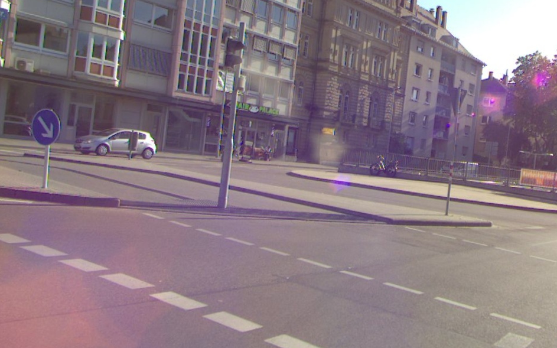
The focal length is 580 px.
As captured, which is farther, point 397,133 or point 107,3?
point 397,133

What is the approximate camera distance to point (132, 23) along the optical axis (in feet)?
132

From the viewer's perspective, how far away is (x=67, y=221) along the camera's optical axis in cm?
894

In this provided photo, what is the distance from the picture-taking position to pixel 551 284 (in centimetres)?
784

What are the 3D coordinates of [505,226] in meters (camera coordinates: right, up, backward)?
(6.18, -1.40, -15.15)

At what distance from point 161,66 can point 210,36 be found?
14.5 ft

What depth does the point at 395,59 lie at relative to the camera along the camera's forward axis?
6185 cm

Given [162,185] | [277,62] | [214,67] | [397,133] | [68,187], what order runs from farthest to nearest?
[397,133]
[277,62]
[214,67]
[162,185]
[68,187]

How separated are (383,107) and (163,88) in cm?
2646

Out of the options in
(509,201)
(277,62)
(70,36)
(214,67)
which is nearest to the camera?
(509,201)

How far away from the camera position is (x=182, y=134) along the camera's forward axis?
46799 mm

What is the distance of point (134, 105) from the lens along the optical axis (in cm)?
4121

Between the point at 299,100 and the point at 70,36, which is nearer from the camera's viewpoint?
the point at 70,36

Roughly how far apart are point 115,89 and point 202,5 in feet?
28.8

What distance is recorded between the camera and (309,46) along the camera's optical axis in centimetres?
5477

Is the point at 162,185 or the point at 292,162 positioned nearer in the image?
the point at 162,185

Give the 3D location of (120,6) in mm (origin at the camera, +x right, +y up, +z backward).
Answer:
(-9643, 10164, -39188)

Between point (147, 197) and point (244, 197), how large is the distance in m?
3.04

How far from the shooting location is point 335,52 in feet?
180

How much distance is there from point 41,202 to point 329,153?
45.8 meters

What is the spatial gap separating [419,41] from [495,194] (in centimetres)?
4405

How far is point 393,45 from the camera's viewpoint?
61.3 meters

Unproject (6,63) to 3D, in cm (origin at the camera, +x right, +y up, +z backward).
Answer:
(-1457, 589, -3555)
